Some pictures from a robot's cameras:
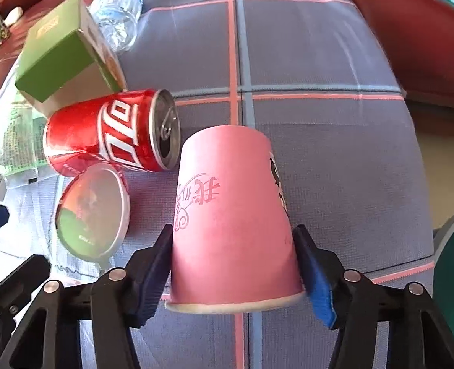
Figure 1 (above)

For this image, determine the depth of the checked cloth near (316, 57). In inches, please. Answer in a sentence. The depth is 7.2 inches.
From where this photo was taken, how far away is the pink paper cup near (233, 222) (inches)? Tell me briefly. 3.6 inches or so.
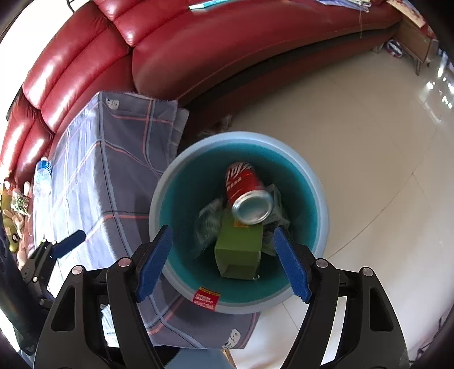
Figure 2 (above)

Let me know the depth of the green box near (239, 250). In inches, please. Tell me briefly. About 8.1 inches from the camera.
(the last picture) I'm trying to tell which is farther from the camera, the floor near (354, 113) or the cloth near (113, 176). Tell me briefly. The floor.
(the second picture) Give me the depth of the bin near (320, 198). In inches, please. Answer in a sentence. It's about 6.7 inches away.
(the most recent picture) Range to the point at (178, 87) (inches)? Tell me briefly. 15.4 inches, roughly.
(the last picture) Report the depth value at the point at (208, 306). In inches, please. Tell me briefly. Estimated at 6.7 inches.
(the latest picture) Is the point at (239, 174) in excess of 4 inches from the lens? Yes
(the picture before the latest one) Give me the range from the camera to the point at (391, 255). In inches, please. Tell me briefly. About 5.2 inches from the camera.
